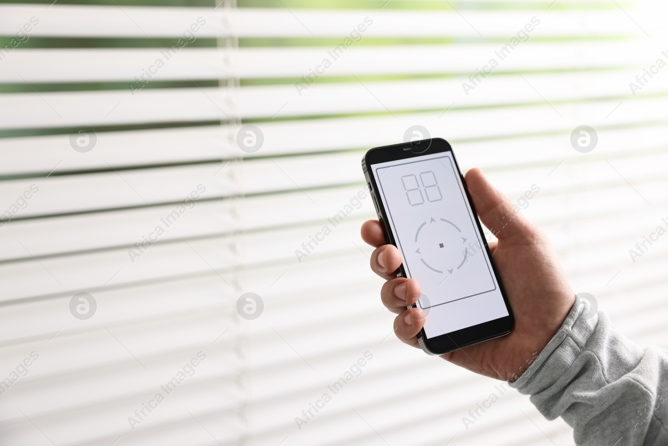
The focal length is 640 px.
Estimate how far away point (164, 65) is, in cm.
42.6
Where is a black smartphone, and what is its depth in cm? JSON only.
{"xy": [438, 242], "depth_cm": 43.6}
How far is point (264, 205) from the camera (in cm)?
46.7
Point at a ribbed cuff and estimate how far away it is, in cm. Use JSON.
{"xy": [559, 351], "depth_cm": 41.8}
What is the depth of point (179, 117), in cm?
43.6
